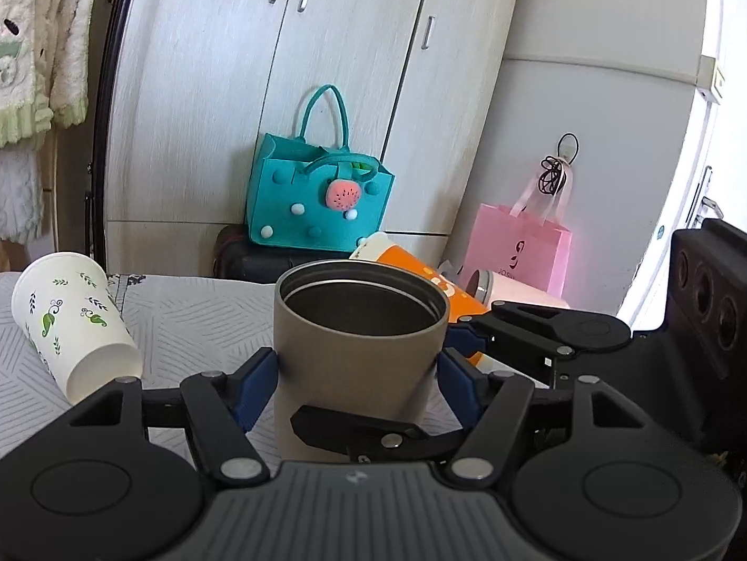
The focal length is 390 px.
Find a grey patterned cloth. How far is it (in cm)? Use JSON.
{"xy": [171, 328], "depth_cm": 26.7}
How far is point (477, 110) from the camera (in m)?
1.135
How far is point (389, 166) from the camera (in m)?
1.086
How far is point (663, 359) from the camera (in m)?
0.128
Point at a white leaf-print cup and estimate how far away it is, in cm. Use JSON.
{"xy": [64, 307], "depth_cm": 17.0}
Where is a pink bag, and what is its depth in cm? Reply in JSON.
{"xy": [523, 245], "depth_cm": 96.4}
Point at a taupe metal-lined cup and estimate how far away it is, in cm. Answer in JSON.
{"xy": [338, 350], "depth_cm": 12.8}
